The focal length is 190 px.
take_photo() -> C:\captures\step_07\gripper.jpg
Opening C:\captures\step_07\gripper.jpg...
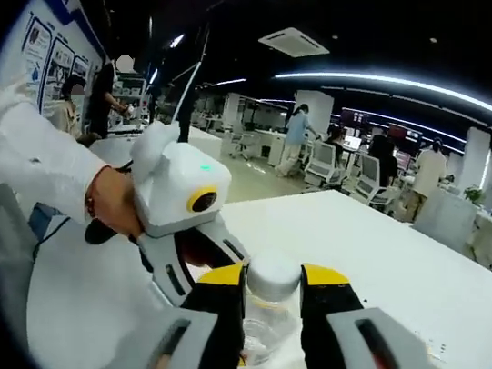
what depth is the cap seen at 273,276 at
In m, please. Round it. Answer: 0.1m.
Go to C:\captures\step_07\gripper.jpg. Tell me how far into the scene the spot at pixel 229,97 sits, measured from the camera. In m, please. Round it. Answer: 5.1m.
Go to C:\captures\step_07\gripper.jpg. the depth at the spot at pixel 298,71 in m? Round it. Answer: 4.2m.
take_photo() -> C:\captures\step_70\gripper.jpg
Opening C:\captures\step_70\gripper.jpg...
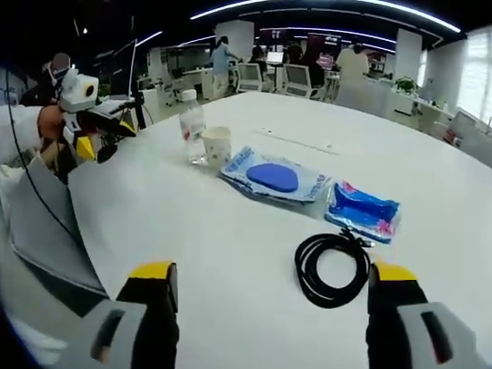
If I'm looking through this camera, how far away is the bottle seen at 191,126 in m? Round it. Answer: 0.4m.
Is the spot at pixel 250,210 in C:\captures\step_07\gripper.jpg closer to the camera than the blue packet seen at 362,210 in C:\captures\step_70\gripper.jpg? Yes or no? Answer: No.
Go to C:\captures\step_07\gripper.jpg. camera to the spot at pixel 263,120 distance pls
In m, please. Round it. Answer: 5.2m.
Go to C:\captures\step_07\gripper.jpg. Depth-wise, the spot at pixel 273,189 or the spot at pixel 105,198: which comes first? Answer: The spot at pixel 105,198.
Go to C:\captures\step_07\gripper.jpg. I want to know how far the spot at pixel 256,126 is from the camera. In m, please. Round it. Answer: 5.3m.
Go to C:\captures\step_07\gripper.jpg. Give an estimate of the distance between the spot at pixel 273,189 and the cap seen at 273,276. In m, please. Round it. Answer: 3.0m.
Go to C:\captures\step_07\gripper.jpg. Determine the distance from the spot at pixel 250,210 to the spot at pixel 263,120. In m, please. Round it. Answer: 5.0m.
